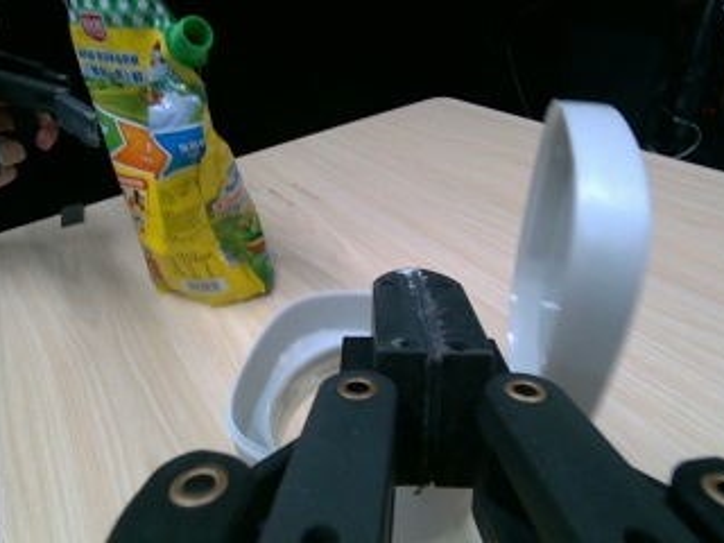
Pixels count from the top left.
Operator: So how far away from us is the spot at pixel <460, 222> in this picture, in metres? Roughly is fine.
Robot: 0.42 m
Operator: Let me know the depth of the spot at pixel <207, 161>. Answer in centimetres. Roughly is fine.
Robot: 30 cm
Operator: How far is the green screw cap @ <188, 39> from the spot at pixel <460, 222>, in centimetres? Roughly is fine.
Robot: 26 cm
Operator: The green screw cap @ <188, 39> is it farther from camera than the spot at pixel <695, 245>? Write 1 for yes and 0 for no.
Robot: 0
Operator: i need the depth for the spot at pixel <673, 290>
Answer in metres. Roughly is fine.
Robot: 0.33 m
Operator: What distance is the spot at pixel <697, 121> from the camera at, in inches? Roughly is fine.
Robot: 59 in
